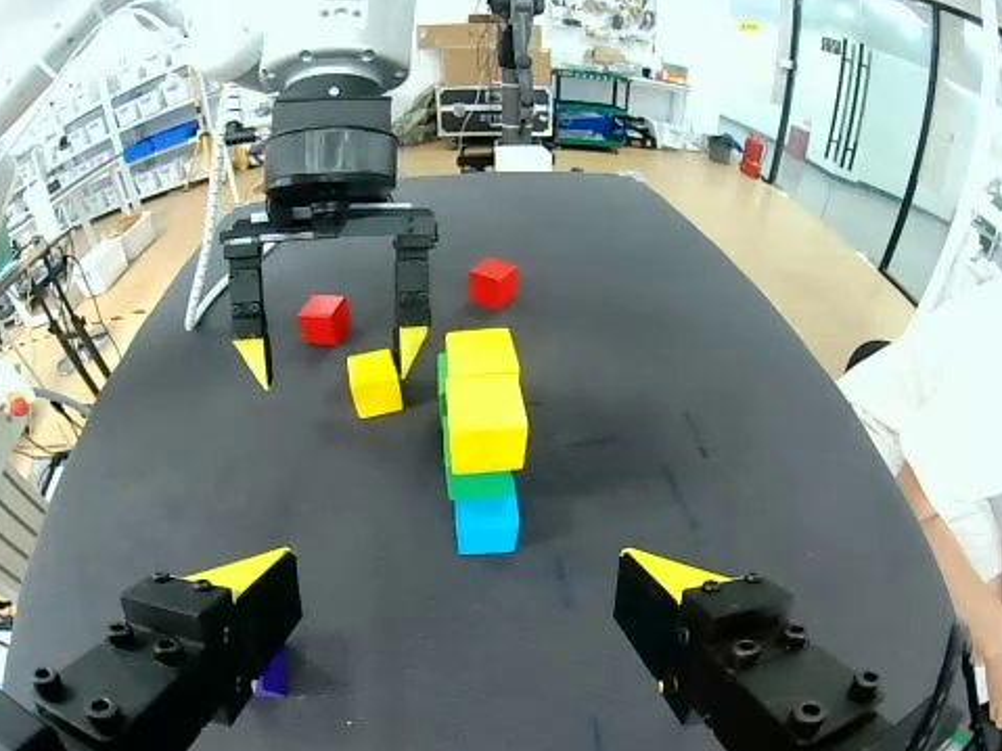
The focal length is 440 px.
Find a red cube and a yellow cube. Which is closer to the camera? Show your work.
Red cube: pixel (494, 281), depth ~ 35.5 cm
Yellow cube: pixel (373, 379), depth ~ 27.2 cm
Compare the depths: 27.2 < 35.5
Closer to the camera: yellow cube
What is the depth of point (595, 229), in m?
0.478
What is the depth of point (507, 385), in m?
0.180
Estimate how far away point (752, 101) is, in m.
2.890
